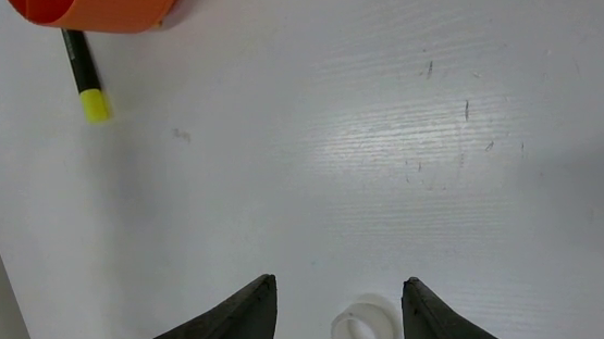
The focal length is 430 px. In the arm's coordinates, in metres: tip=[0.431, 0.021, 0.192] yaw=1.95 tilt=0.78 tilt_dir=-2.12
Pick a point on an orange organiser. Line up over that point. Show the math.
Orange organiser: at (109, 2)
Going straight down, the gripper lands at: (476, 199)
Offset right in the image ~ -0.262 m
Offset up in the image ~ 0.138 m
Image right, in the arm's axes = (cos(yaw), sin(yaw)) = (cos(1.95), sin(1.95)) = (-0.370, 0.929)
Image up, in the arm's axes = (-sin(yaw), cos(yaw)) = (-0.929, -0.370)
Move = offset right * image right + offset up * image up = -0.262 * (-0.370, 0.929) + 0.138 * (-0.929, -0.370) = (-0.031, -0.294) m
New position = tip + move = (0.431, 0.021) + (-0.031, -0.294) = (0.400, -0.273) m
Distance to move = sqrt((-0.031)**2 + (-0.294)**2) = 0.296 m
Already lined up (within 0.02 m)? 0.296 >= 0.02, so no
